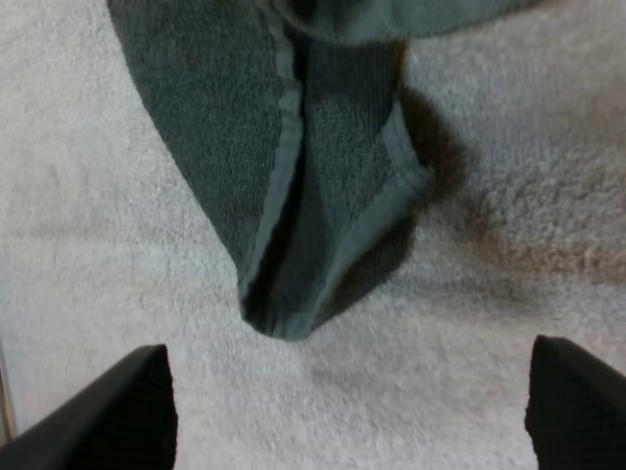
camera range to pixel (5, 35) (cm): 42.2
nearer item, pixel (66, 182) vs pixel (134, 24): pixel (134, 24)
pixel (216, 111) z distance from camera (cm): 28.3
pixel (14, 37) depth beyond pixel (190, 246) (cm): 8.9
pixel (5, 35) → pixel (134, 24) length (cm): 17.2
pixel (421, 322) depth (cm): 24.2
